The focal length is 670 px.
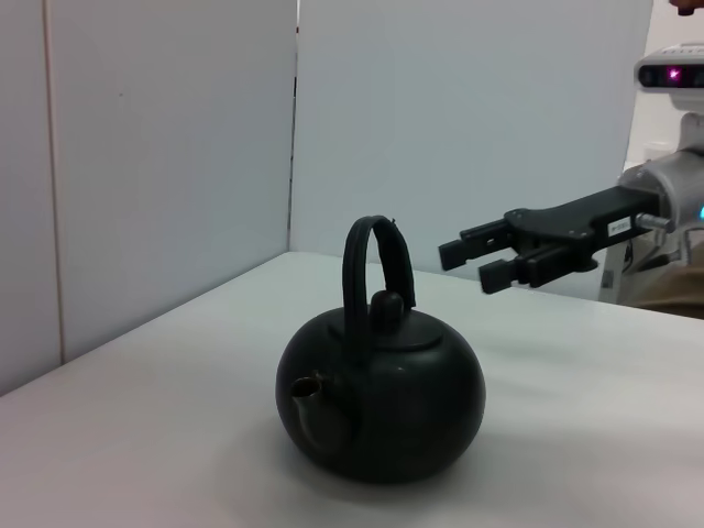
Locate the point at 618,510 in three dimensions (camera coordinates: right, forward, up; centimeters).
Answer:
(16.2, 39.9, -14.4)

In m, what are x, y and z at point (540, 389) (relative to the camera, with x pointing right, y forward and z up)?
(0.158, 0.545, -0.100)

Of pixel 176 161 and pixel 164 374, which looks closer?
pixel 164 374

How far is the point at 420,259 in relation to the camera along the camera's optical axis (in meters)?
0.849

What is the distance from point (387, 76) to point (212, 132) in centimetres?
23.7

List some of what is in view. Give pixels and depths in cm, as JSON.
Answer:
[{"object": "teapot", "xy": [380, 397], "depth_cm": 37.3}]

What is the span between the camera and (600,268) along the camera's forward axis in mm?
787

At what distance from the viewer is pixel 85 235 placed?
0.539m

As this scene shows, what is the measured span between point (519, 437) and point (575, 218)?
157 mm

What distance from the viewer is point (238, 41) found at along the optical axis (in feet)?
2.288

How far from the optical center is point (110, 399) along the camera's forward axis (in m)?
0.488

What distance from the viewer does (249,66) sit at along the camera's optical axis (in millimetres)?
727

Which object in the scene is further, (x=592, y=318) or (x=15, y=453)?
(x=592, y=318)

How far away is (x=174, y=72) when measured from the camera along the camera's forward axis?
60.8cm

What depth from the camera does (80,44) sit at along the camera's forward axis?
501mm

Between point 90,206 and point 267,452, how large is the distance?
251mm

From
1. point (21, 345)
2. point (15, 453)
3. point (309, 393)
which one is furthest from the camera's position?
point (21, 345)

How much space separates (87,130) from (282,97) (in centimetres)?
32.7
